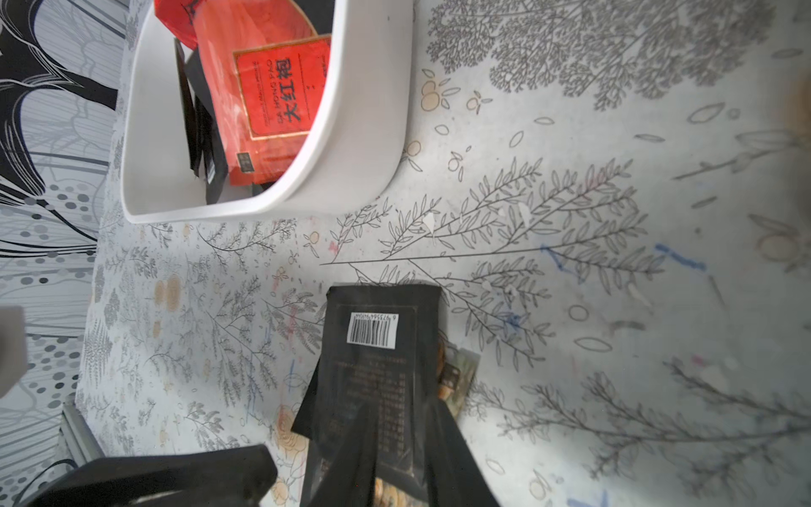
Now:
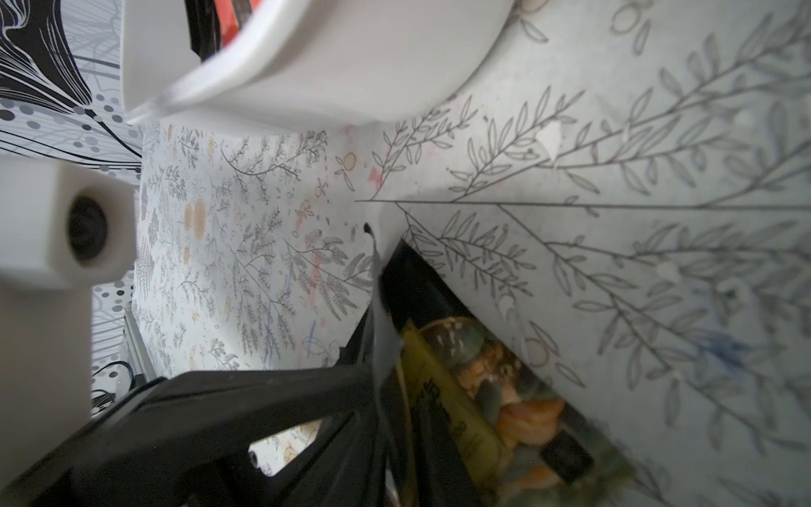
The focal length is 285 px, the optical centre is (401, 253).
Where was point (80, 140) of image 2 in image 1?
[28, 229]
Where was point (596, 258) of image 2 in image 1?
[457, 283]
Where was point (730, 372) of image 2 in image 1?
[515, 330]
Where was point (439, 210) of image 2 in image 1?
[376, 265]
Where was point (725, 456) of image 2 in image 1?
[520, 373]
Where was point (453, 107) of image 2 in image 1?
[378, 204]
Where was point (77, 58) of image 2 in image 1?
[34, 154]
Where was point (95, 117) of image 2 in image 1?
[47, 206]
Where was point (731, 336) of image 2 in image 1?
[513, 313]
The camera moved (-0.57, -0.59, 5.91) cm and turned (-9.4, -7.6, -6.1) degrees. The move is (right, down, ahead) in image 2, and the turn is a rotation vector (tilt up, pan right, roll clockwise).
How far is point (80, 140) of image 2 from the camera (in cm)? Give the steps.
Same point in image 1: (28, 229)
Lens distortion: small
Corrected for the turn = (28, 229) rotated by (9.4, 7.6, 6.1) degrees = (112, 154)
Disparity in x = 112 - 80 = 32 px
Pixels from centre = 112 - 401 = -289 px
Depth = (focal length · move right - pixels from centre · move ahead) / disparity = (285 · (-0.57) - (-289) · 5.91) / 32 = (-162.45 - (-1707.99)) / 32 = 1545.54 / 32 = 48.3 cm
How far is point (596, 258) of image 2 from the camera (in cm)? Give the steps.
Same point in image 1: (457, 283)
Lens distortion: small
Corrected for the turn = (457, 283) rotated by (9.4, 7.6, 6.1) degrees = (496, 244)
Disparity in x = 496 - 596 = -100 px
Pixels from centre = 496 - 401 = 95 px
Depth = (focal length · move right - pixels from centre · move ahead) / disparity = (285 · (-0.57) - 95 · 5.91) / (-100) = (-162.45 - 561.45) / (-100) = -723.9 / (-100) = 7.2 cm
